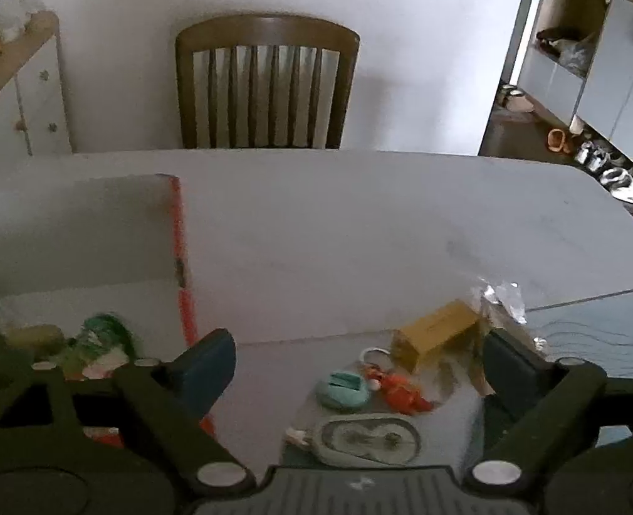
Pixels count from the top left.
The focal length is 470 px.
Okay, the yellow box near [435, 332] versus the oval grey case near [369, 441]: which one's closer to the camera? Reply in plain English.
It looks like the oval grey case is nearer.
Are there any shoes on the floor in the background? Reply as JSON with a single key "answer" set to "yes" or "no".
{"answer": "yes"}
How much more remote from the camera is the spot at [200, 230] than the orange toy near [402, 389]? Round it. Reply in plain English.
by 14 centimeters
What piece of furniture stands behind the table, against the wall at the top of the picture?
A wooden chair
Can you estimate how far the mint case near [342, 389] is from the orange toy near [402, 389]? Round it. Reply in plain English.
Roughly 4 centimeters.
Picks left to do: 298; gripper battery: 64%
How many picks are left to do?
There are 298 picks left to do.
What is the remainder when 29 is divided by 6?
5
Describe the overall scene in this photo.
A black gripper reaches over a light-coloured table with a few small objects between its jaws, and an open box holding more items sits on the left. Behind the table are a wooden chair and a pale wall, with shoes on the floor at the upper right.
